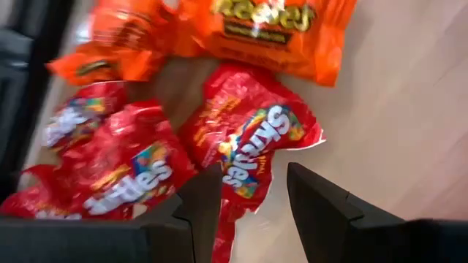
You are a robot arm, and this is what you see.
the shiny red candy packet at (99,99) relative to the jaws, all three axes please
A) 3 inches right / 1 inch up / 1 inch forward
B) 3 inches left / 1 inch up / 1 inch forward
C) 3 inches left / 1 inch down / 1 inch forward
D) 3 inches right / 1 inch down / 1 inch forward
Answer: B)
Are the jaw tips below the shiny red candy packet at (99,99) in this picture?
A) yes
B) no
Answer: A)
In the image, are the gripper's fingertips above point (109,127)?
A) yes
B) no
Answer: B)
